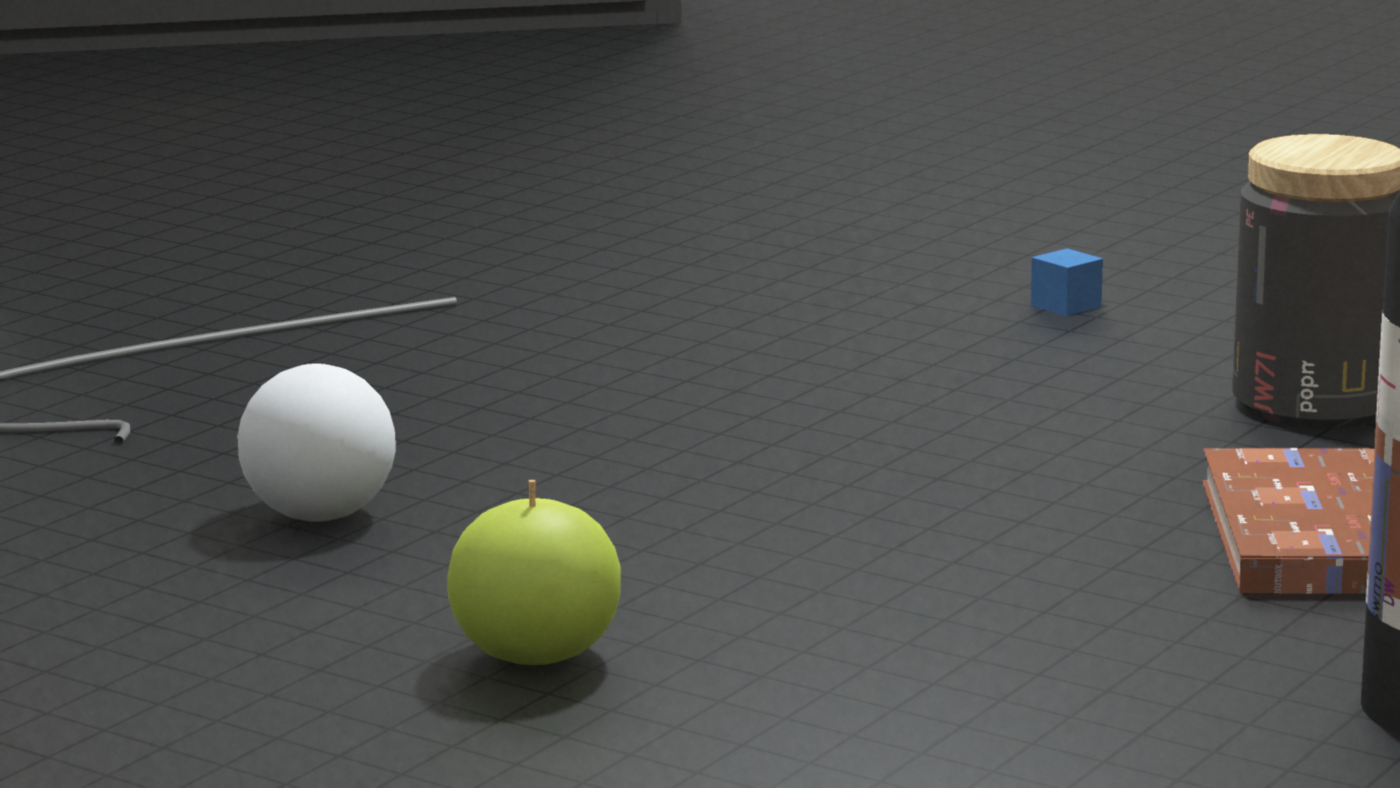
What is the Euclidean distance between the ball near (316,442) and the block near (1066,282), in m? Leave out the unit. 0.48
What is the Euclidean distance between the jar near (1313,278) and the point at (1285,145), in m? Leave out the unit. 0.07
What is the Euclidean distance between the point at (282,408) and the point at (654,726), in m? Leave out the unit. 0.26
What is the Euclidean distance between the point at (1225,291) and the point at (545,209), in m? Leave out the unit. 0.40
